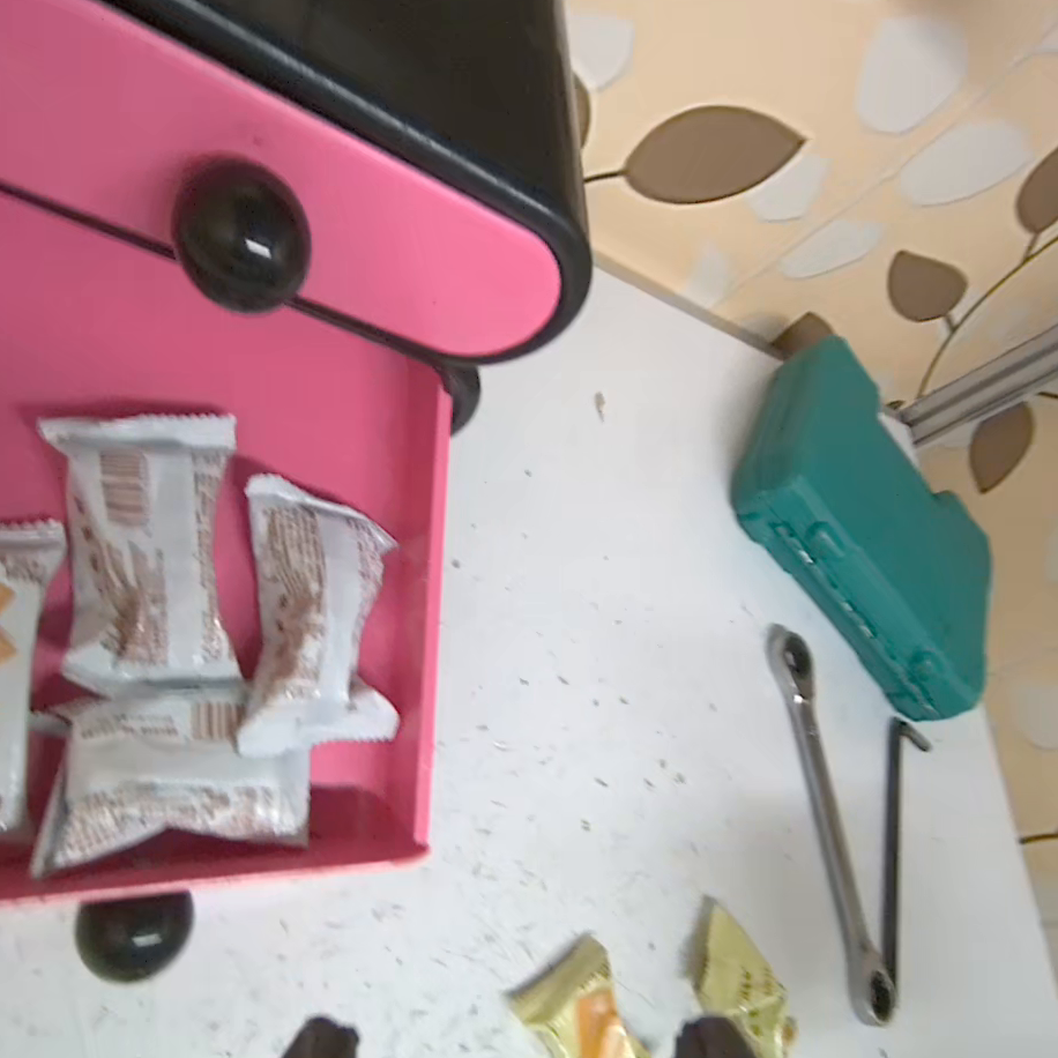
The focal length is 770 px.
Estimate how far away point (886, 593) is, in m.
0.533
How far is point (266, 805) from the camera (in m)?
0.232
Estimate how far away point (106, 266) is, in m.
0.227
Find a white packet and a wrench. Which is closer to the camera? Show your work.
White packet: at (143, 463), depth: about 22.5 cm
Wrench: at (790, 656), depth: about 52.6 cm
Compare the depths: 22.5 < 52.6
Closer: white packet
